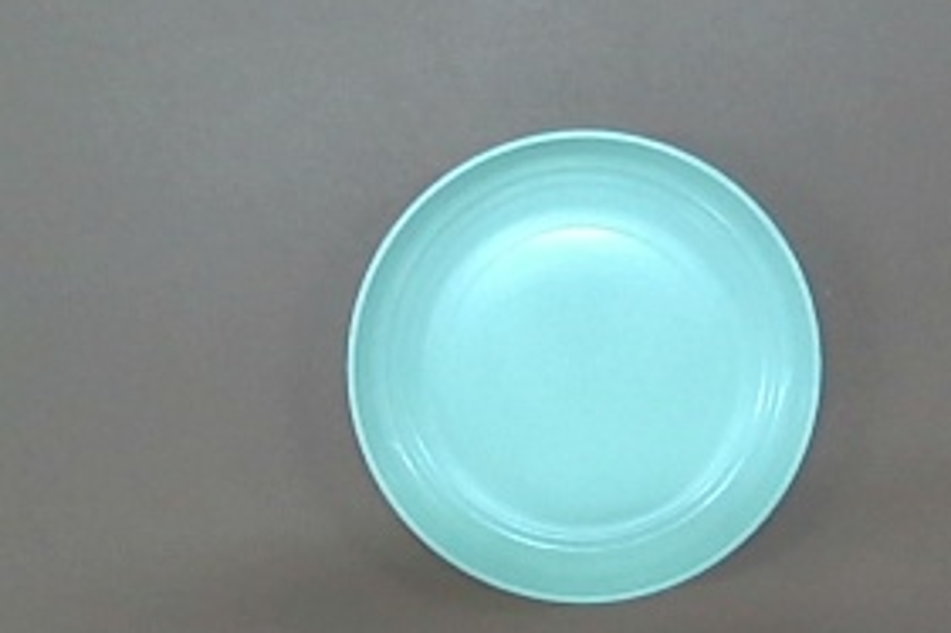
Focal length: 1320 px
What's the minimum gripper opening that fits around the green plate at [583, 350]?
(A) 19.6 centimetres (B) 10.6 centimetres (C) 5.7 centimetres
(A)

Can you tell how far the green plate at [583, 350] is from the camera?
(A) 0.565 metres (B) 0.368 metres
(A)

